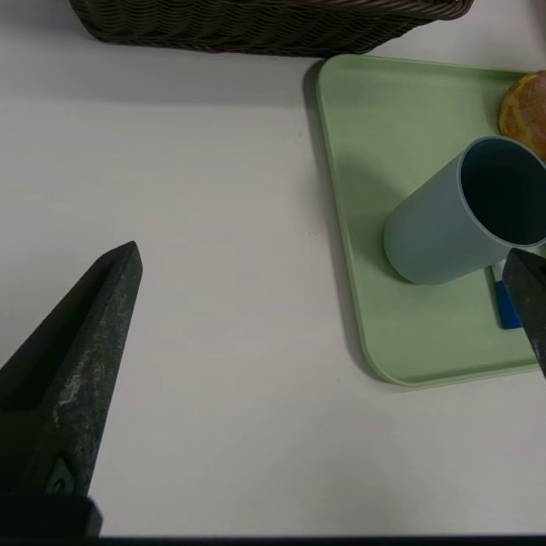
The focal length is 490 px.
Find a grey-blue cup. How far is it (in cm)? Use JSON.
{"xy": [477, 232], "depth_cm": 27.4}
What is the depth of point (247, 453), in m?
0.301
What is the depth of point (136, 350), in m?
0.300
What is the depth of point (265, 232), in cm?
34.7
